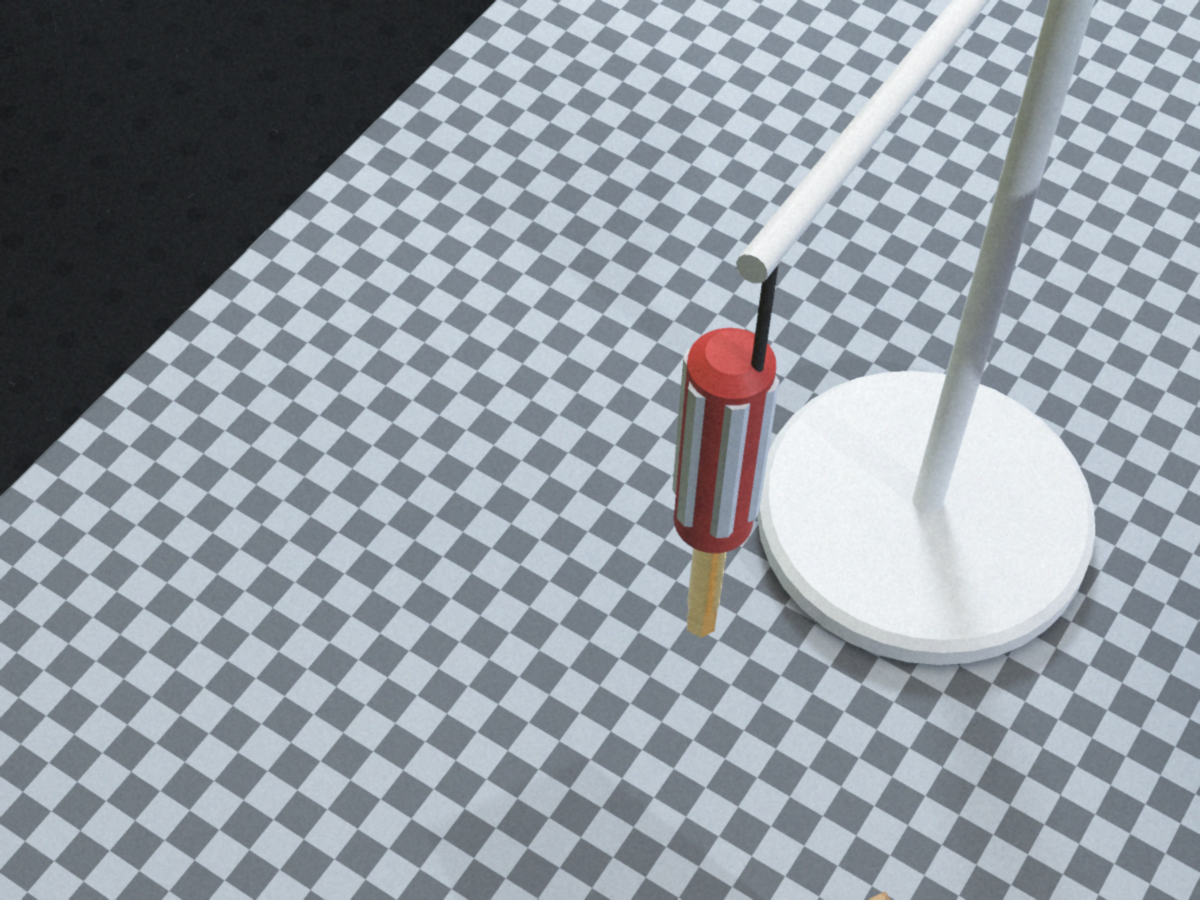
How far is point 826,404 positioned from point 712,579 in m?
0.27

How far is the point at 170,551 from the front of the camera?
24.79 inches

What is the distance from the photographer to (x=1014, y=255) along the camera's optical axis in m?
0.52

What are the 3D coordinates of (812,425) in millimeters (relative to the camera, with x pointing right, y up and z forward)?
(72, 8, 646)

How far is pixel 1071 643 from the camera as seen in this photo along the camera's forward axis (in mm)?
615

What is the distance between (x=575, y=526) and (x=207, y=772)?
145 mm

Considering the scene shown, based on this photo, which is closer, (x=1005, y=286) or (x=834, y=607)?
(x=1005, y=286)

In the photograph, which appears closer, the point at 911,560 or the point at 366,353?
the point at 911,560

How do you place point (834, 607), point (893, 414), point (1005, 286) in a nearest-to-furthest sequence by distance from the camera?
point (1005, 286) → point (834, 607) → point (893, 414)

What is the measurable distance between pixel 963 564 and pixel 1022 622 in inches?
1.06

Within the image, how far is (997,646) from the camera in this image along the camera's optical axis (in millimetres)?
602

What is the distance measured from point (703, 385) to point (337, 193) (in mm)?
420

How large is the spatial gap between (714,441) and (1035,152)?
189 millimetres

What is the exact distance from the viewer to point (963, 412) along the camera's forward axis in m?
0.58

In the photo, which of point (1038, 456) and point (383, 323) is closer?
point (1038, 456)

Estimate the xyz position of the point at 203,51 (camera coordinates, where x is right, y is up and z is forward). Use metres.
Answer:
(-0.389, 0.391, 1.860)

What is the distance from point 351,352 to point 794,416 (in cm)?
16.0

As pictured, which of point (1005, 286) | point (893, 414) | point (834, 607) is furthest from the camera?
point (893, 414)

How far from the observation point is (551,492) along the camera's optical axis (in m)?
0.65

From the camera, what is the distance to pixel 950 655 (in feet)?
1.97

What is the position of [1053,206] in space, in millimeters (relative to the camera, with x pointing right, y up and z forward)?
(173, 93, 723)

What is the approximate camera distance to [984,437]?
0.64 m

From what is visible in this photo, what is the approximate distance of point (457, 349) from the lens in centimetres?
68.0
